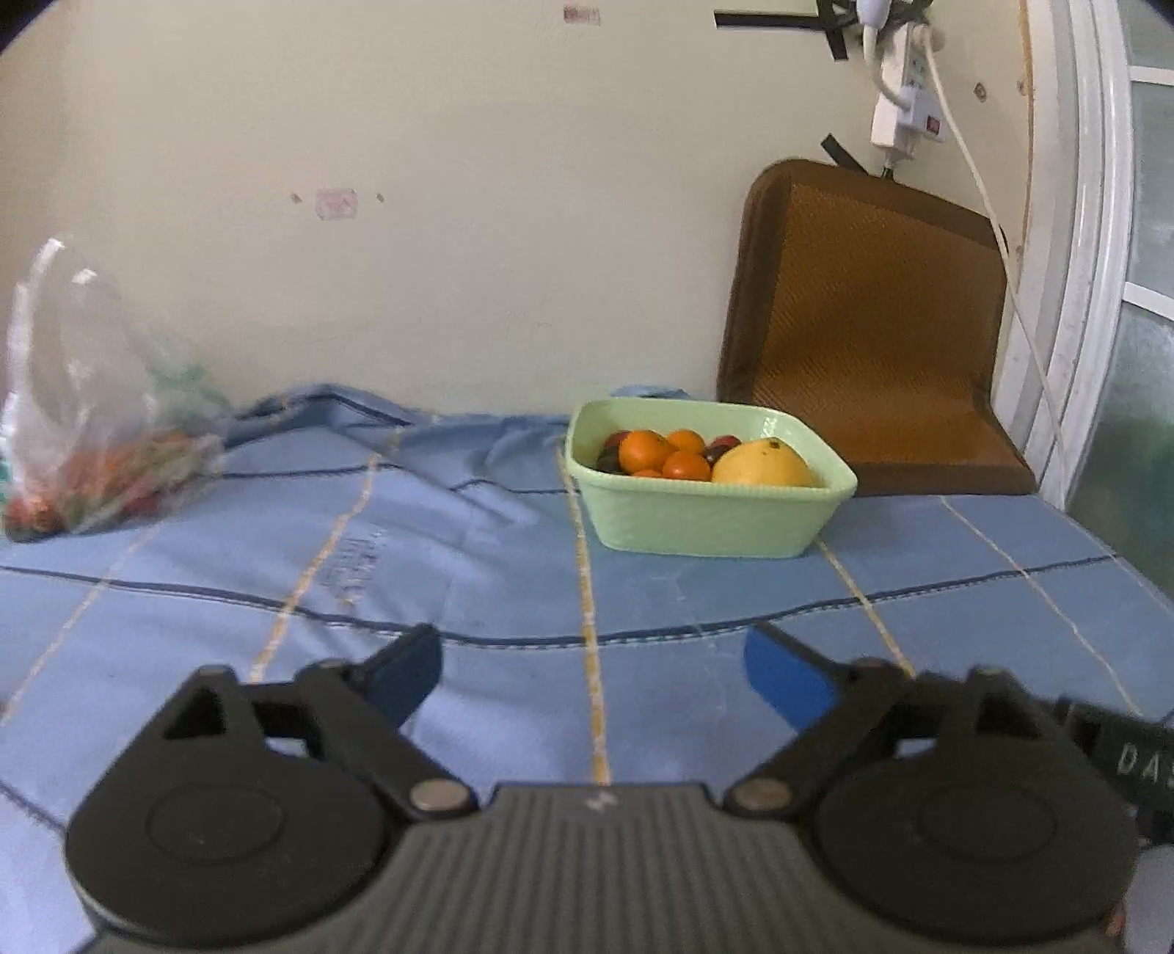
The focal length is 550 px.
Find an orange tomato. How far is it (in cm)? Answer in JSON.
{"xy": [642, 452], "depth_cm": 35.2}
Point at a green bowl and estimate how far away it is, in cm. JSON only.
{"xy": [687, 518], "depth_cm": 29.7}
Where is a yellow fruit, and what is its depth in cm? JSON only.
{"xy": [764, 461], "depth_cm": 30.4}
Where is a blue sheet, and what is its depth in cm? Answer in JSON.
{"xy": [356, 518], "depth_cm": 33.4}
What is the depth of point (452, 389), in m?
0.48
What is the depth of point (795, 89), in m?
0.37
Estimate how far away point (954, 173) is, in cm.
42.2
